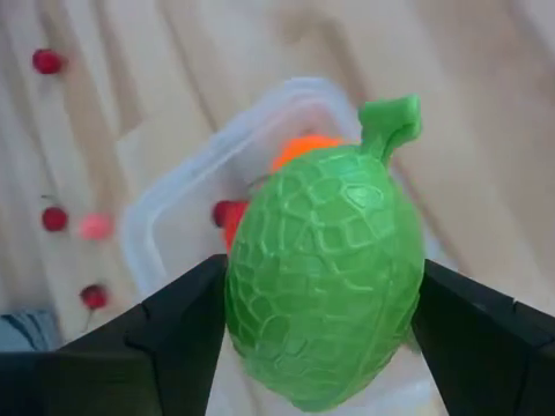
The scene depth at the surface at (16, 143) is 407 millimetres.
The z-distance from the camera to the stem at (389, 120) is 87 millimetres.
The scene depth at the surface at (461, 335) is 76 millimetres.
Comparing the surface at (235, 30) with the surface at (387, 127), the object at greater depth is the surface at (235, 30).
